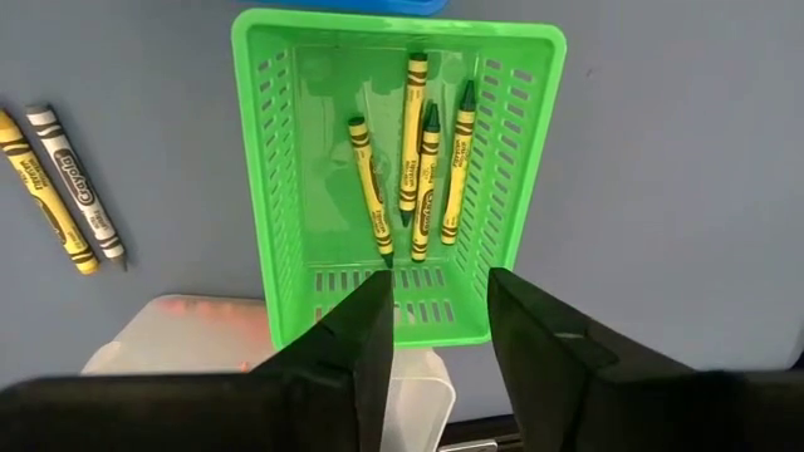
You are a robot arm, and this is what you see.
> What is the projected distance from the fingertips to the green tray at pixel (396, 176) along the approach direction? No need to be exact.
0.12 m
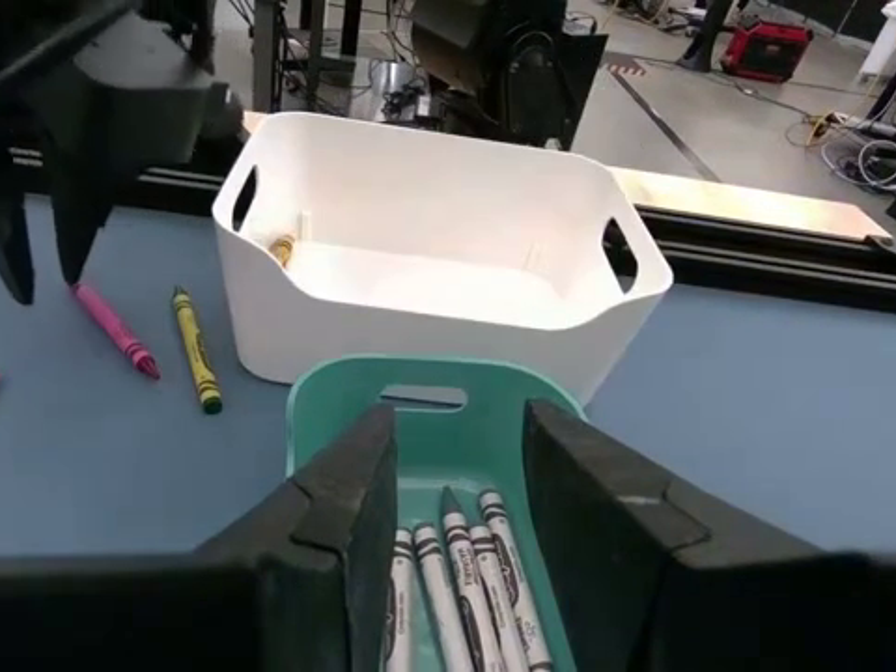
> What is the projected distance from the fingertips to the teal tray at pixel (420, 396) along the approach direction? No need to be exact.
0.11 m
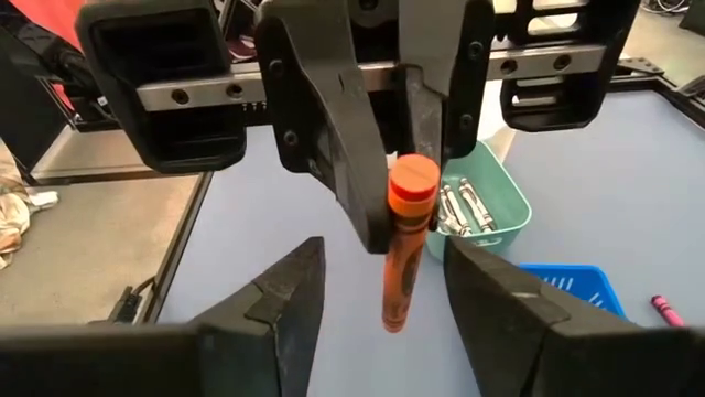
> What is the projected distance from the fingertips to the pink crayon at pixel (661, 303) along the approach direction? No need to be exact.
0.17 m
